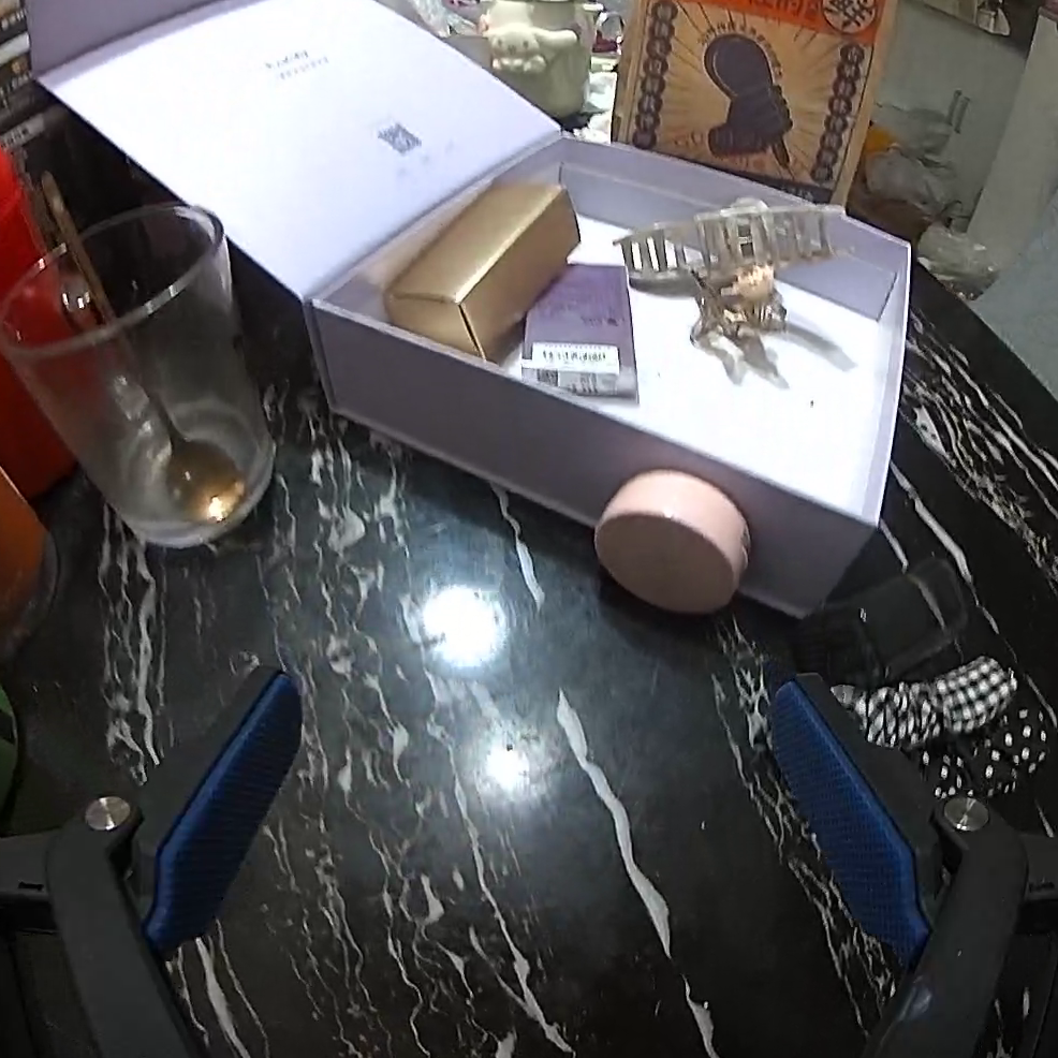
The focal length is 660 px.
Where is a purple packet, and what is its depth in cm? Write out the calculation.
Pixel: (581, 332)
Opposite edges: (525, 328), (632, 332)
Size in pixels = √((632 − 525)² + (332 − 328)²) = 107 px
Physical size ≈ 4.9 cm
Depth = focal length × physical size ÷ size in pixels = 660 × 4.9 ÷ 107 = 30.2 cm
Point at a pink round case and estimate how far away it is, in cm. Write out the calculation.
Pixel: (671, 541)
Opposite edges: (605, 506), (743, 575)
Size in pixels = √((743 − 605)² + (575 − 506)²) = 154 px
Physical size ≈ 4.8 cm
Depth = focal length × physical size ÷ size in pixels = 660 × 4.8 ÷ 154 = 20.6 cm
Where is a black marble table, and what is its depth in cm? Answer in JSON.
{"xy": [426, 896], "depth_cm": 16.4}
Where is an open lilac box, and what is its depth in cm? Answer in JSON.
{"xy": [813, 520], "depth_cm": 19.2}
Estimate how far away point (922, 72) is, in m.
1.61
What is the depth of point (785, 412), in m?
0.29
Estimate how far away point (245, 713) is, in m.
0.10
